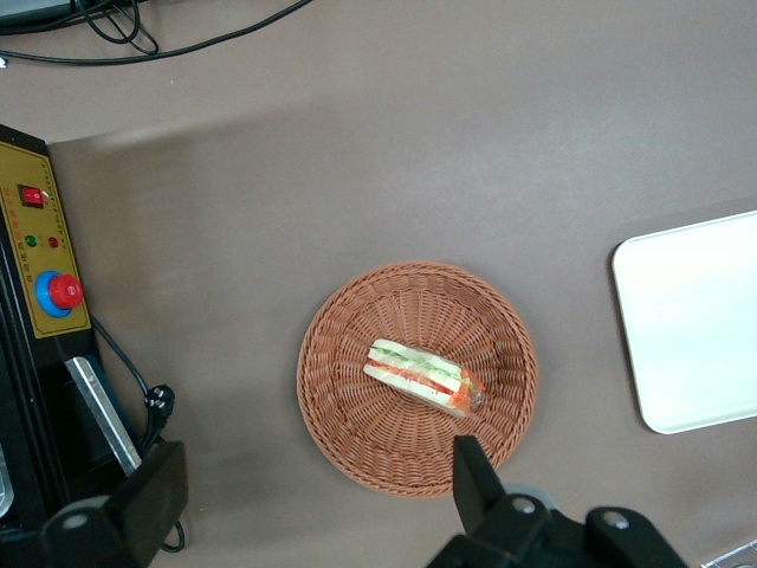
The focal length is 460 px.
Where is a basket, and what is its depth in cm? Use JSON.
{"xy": [373, 444], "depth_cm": 60.4}
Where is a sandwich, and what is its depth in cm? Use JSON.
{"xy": [420, 376], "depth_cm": 51.7}
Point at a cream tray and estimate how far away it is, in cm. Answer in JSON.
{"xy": [697, 320], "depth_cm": 59.9}
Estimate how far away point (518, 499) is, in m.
0.106
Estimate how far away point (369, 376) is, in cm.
60.5
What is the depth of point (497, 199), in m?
0.602
